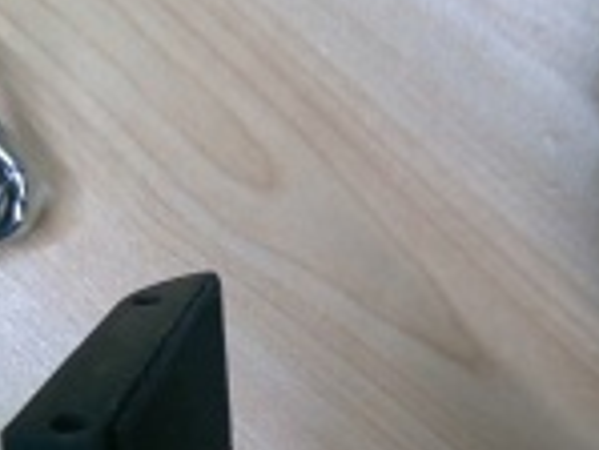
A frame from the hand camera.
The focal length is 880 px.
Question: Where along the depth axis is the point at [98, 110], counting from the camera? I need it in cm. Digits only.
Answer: 16.9

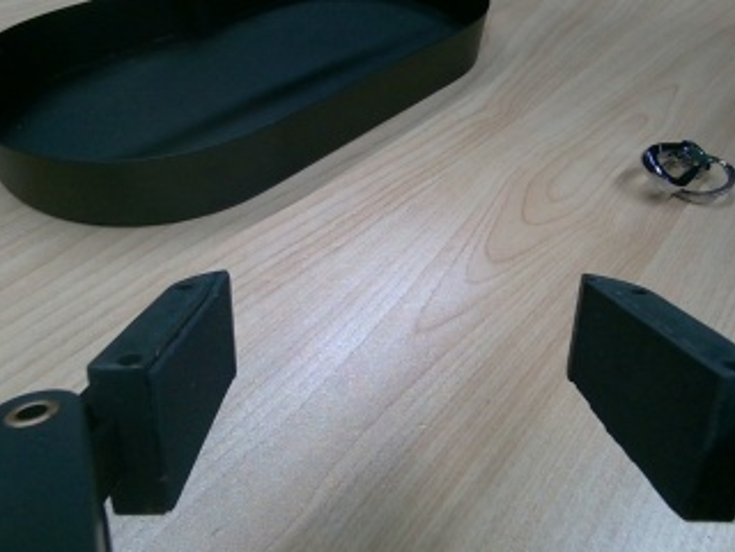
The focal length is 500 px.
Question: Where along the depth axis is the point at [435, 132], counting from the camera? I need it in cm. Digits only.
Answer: 25.1

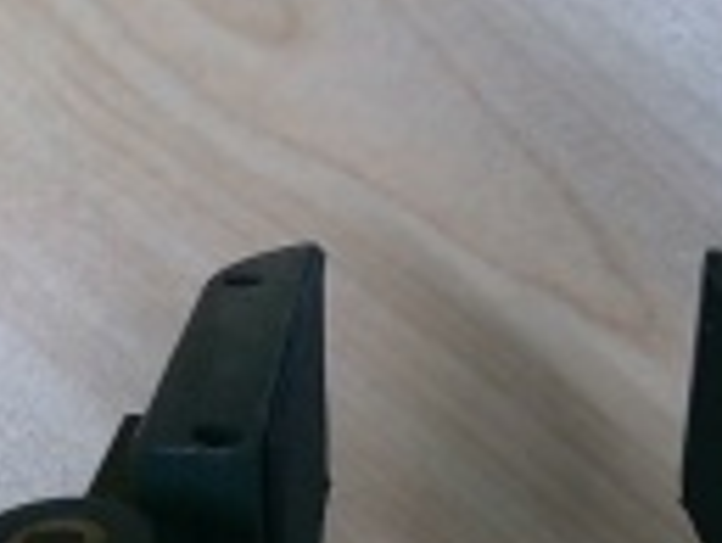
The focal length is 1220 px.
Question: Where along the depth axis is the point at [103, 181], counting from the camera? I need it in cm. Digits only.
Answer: 13.0

